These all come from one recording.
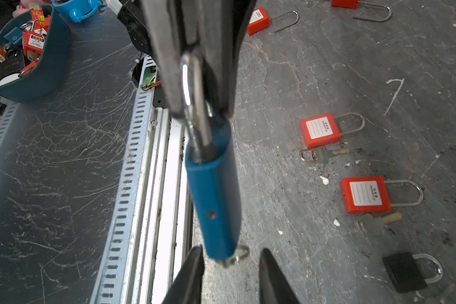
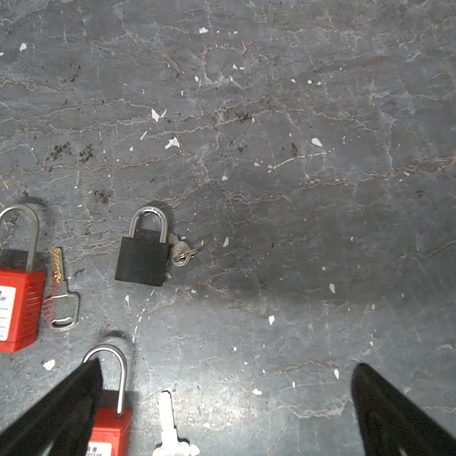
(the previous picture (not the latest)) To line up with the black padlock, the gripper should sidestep right.
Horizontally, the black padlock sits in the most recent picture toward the left.
